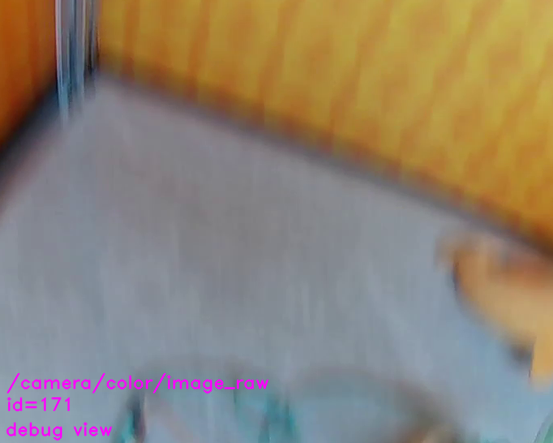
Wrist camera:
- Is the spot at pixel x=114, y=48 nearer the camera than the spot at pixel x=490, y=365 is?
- no
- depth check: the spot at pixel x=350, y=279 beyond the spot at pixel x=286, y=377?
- yes
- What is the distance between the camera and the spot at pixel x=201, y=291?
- approx. 17.2 inches
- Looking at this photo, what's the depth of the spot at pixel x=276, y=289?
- approx. 17.9 inches
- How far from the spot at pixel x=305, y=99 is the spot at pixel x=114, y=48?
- approx. 8.6 inches
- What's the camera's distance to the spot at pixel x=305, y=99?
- approx. 21.3 inches
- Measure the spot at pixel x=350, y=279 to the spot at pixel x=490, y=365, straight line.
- approx. 6.2 inches
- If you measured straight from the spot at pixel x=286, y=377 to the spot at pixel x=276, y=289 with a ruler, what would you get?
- approx. 3.1 inches
